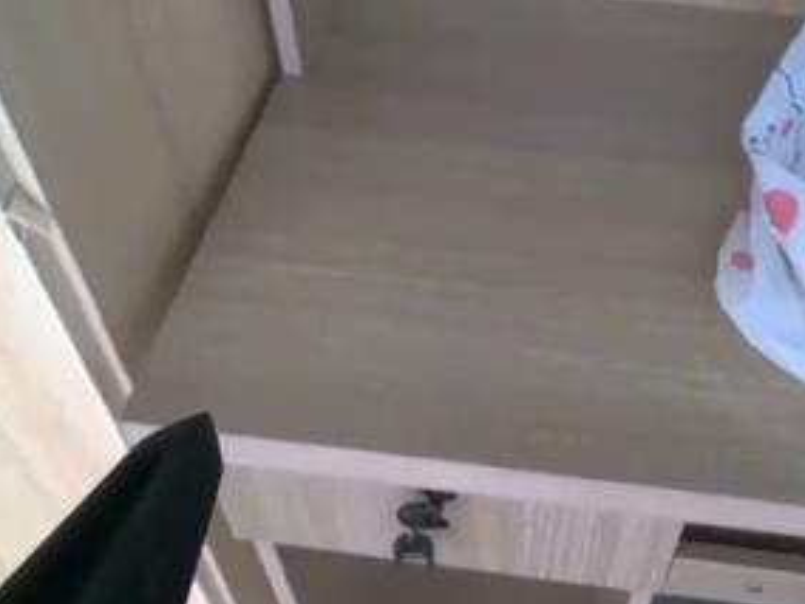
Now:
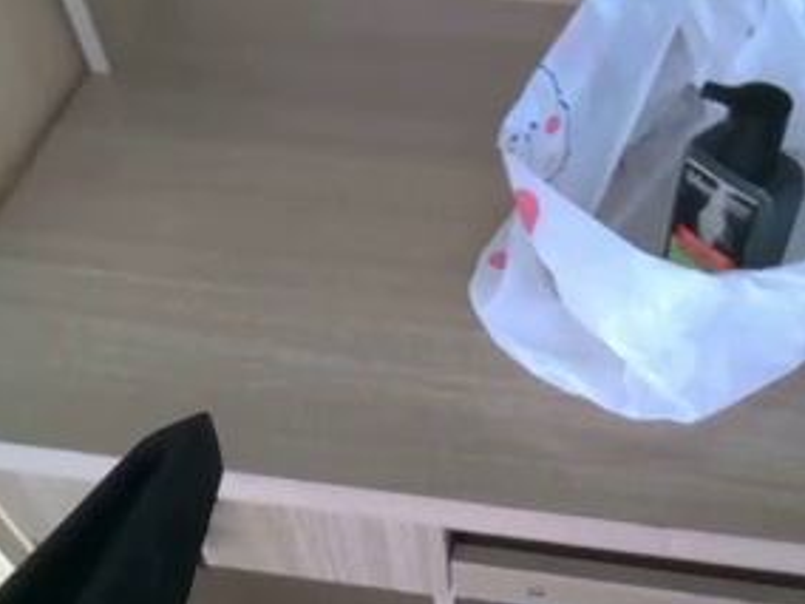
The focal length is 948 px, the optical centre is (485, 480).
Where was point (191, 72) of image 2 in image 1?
[380, 74]
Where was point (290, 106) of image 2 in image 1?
[485, 108]
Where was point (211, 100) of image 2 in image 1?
[405, 102]
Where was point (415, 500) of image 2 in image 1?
[680, 496]
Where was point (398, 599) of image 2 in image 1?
[516, 601]
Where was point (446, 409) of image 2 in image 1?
[695, 407]
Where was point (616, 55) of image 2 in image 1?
out of view
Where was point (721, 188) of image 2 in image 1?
out of view
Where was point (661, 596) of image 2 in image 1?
out of view
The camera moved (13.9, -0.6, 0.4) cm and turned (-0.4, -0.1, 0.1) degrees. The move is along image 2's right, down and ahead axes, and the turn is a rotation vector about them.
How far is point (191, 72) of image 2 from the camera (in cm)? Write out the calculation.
Match in image 1: (380, 74)
Lens distortion: small
With the camera's turn undone = (380, 74) rotated by (0.4, 0.1, -0.1) degrees = (381, 66)
Shift in x = 381 - 191 = 190 px
Pixels from centre = 381 - 485 = -104 px
Depth = (focal length * move right - pixels from centre * move ahead) / shift = (948 * 13.9 - (-104) * 0.4) / 190 = (13177.2 - (-41.6)) / 190 = 13218.8 / 190 = 69.6 cm
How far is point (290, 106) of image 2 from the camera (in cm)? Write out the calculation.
Match in image 1: (485, 108)
Lens distortion: small
With the camera's turn undone = (485, 108) rotated by (0.4, 0.1, -0.1) degrees = (486, 100)
Shift in x = 486 - 290 = 196 px
Pixels from centre = 486 - 485 = 1 px
Depth = (focal length * move right - pixels from centre * move ahead) / shift = (948 * 13.9 - 1 * 0.4) / 196 = (13177.2 - 0.4) / 196 = 13176.8 / 196 = 67.2 cm
